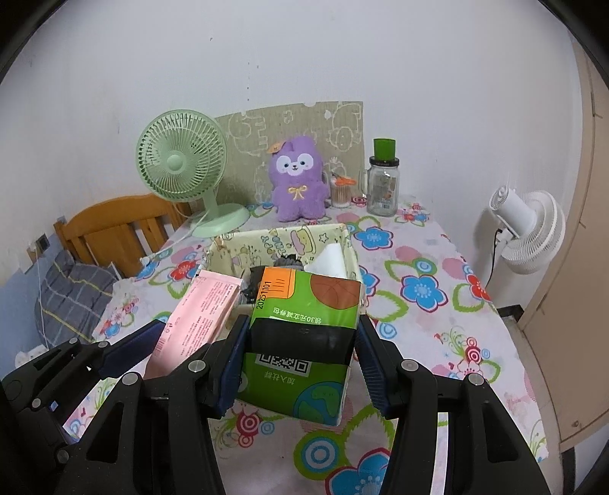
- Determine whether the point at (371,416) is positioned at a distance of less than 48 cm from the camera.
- yes
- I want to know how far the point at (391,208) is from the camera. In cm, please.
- 52.9 cm
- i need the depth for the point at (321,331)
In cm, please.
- 10.1 cm
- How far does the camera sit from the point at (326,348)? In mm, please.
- 97 mm
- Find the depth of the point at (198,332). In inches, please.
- 4.9 in
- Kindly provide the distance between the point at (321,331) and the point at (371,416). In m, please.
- 0.180 m
